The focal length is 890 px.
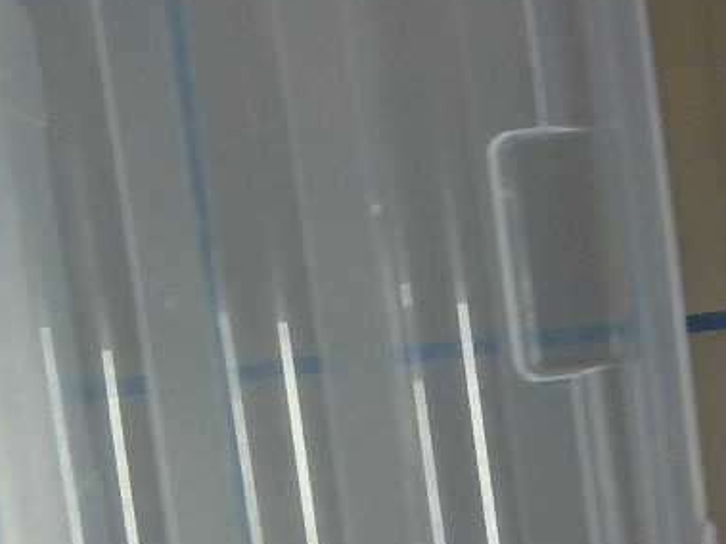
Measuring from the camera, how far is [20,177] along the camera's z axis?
47.9 cm

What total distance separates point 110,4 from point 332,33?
4.77 inches

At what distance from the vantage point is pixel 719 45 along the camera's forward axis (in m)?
0.493

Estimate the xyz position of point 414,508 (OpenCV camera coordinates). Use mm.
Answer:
(29, 132, 496)

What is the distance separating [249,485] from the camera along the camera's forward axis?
49.2cm

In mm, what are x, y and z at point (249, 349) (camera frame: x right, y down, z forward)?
(-62, 43, 489)

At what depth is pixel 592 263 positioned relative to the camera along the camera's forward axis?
1.624 ft

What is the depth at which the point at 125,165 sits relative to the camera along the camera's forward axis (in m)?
0.482

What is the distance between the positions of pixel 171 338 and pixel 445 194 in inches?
6.69

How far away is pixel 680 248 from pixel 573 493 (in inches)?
5.81

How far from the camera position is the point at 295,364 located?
19.31 inches

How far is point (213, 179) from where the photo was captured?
0.484m

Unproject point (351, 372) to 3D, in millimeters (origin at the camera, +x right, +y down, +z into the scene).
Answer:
(-6, 56, 492)

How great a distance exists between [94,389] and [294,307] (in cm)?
11.9

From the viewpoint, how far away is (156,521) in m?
0.490

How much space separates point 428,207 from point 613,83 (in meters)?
0.121

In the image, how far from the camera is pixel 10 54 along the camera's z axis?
0.477 meters

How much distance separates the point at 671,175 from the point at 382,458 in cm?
22.2
